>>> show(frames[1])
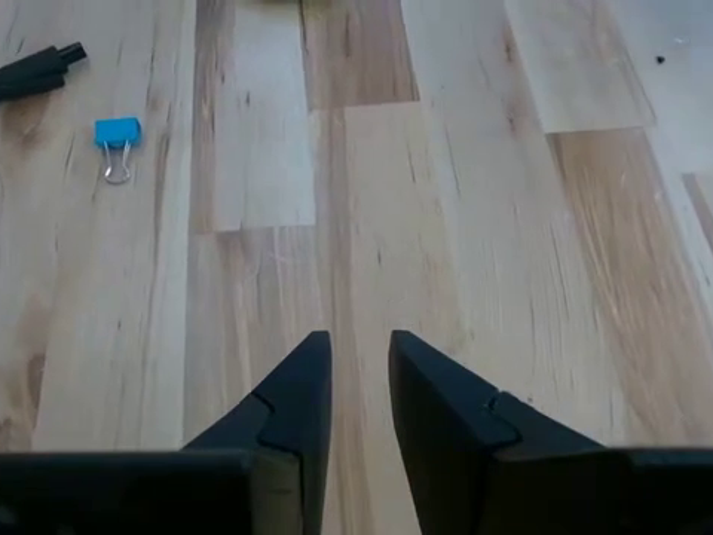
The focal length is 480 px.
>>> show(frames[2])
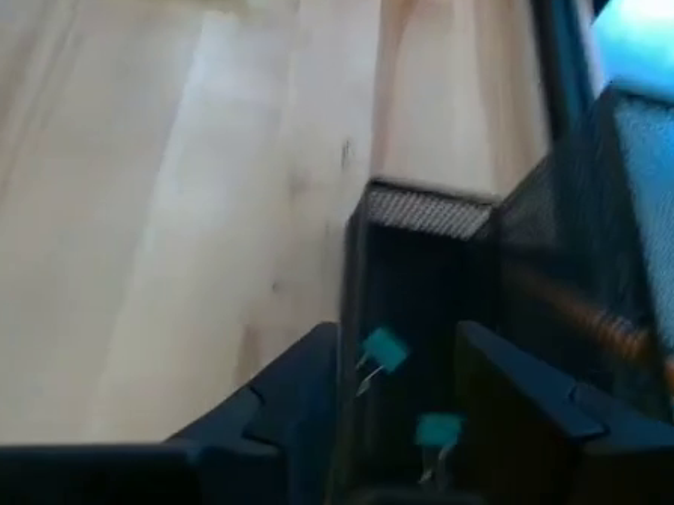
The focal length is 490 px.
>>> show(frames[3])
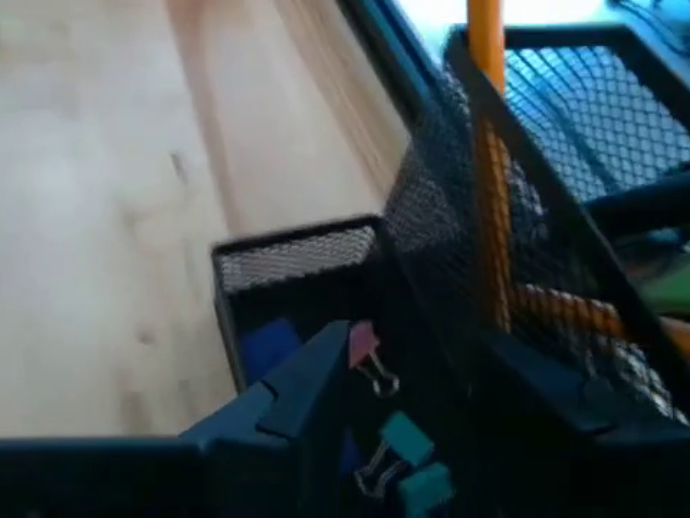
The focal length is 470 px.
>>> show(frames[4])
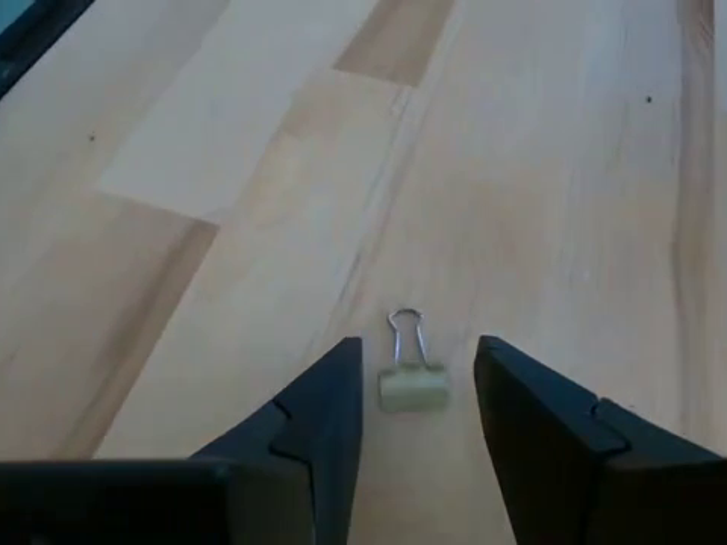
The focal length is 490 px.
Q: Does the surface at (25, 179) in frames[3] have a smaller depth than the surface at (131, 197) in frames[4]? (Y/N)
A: N
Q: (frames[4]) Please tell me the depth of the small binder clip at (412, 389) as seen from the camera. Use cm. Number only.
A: 11.3
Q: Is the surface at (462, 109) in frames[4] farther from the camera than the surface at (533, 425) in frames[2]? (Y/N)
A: Y
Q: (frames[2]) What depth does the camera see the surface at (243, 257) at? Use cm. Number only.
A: 19.6
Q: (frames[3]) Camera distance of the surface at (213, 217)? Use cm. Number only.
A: 18.2
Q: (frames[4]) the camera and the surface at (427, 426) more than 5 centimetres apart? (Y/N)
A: Y
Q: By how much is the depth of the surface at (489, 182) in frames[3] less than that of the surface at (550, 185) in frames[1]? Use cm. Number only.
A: 7.1
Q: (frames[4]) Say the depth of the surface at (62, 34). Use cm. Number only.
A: 18.0
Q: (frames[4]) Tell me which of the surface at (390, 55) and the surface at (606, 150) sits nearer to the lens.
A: surface at (606, 150)
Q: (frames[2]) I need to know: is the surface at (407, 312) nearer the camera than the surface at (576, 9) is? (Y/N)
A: Y
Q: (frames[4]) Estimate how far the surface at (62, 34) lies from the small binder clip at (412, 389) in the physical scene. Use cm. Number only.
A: 17.7
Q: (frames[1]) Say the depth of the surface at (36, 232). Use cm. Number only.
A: 16.0
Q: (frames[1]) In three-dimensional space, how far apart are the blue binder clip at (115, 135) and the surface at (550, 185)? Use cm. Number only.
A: 15.9
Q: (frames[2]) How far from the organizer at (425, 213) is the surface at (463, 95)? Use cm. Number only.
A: 8.5
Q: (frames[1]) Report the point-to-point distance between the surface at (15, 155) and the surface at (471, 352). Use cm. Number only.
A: 17.7
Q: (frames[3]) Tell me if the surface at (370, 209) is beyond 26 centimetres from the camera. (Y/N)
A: N
